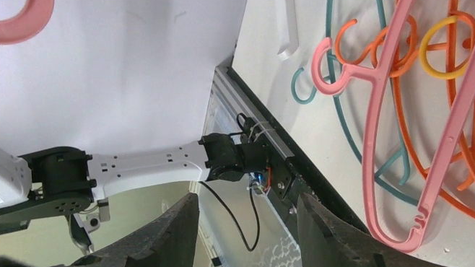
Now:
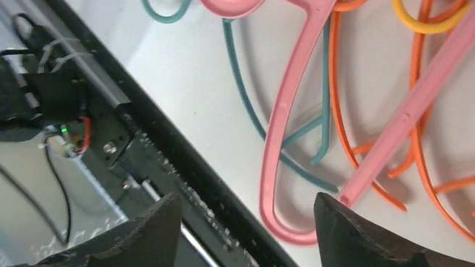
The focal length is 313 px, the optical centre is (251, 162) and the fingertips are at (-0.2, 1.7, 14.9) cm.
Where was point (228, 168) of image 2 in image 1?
[350, 196]
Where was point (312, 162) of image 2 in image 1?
[400, 183]
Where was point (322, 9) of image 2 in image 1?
[381, 78]
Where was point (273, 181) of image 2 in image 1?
[372, 199]
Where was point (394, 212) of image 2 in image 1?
[474, 222]
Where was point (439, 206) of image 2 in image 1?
out of view
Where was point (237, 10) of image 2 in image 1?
[336, 90]
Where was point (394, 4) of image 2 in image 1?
[422, 66]
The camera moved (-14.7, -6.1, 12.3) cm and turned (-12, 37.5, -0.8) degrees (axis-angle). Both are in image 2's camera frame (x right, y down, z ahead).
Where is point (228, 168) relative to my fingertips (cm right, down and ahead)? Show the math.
In image 1: (350, 196)
Lens distortion: small
Corrected for the turn = (350, 196) rotated by (12, -37.5, 0.8) degrees = (137, 128)
Parallax in x = 137 - 228 = -91 px
Pixels from centre = 137 - 251 = -114 px
Depth = (focal length × move right - pixels from centre × move ahead) / parallax = (313 × (-14.7) - (-114) × 12.3) / (-91) = (-4601.1 - (-1402.2)) / (-91) = -3198.9 / (-91) = 35.2 cm
Right of the camera = (x - centre x) × depth / focal length = (228 - 251) × 35.2 / 313 = -2.6 cm
Down from the camera = (y - centre y) × depth / focal length = (168 - 162) × 35.2 / 313 = 0.7 cm
From the fingertips = (right, down, depth) - fingertips = (-2.6, 0.7, 35.2) - (-0.2, 1.7, 14.9) = (-2.4, -1.0, 20.3) cm
Between the fingers? no
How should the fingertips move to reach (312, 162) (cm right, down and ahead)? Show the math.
In image 1: (400, 183)
Lens distortion: small
Corrected for the turn = (400, 183) rotated by (12, -37.5, 0.8) degrees = (184, 116)
Parallax in x = 184 - 312 = -128 px
Pixels from centre = 184 - 251 = -67 px
Depth = (focal length × move right - pixels from centre × move ahead) / parallax = (313 × (-14.7) - (-67) × 12.3) / (-128) = (-4601.1 - (-824.1)) / (-128) = -3777 / (-128) = 29.5 cm
Right of the camera = (x - centre x) × depth / focal length = (312 - 251) × 29.5 / 313 = 5.7 cm
Down from the camera = (y - centre y) × depth / focal length = (162 - 162) × 29.5 / 313 = 0.0 cm
From the fingertips = (right, down, depth) - fingertips = (5.7, 0.0, 29.5) - (-0.2, 1.7, 14.9) = (5.9, -1.7, 14.6) cm
Between the fingers? no
